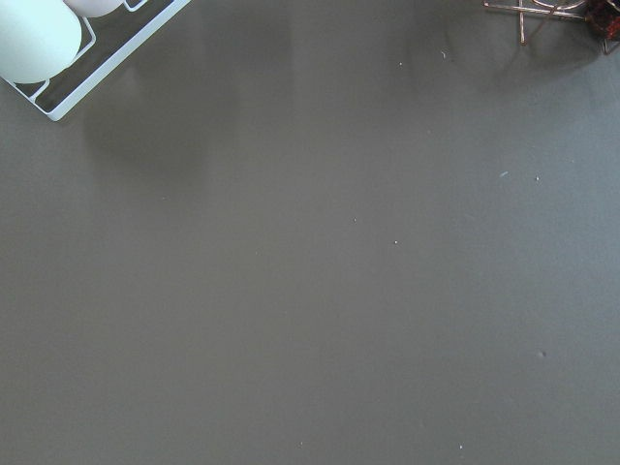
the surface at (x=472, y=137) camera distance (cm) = 43.6
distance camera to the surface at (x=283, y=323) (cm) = 38.8
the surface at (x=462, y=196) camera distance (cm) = 42.2
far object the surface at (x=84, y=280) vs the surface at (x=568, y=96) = surface at (x=568, y=96)
